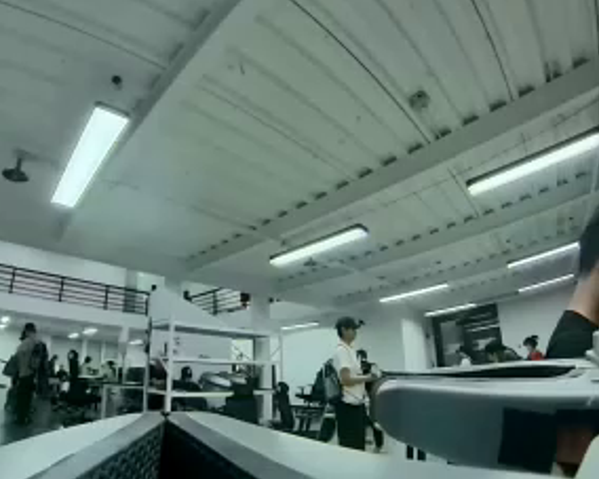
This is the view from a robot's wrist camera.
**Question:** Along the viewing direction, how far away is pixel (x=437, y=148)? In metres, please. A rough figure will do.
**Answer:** 2.6 m

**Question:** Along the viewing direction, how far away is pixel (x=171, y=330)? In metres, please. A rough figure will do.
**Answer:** 3.3 m

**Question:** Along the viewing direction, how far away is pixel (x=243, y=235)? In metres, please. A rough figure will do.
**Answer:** 3.7 m

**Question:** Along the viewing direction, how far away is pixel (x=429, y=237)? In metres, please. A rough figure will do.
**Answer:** 4.4 m

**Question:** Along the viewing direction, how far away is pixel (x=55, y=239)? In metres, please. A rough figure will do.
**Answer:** 2.9 m

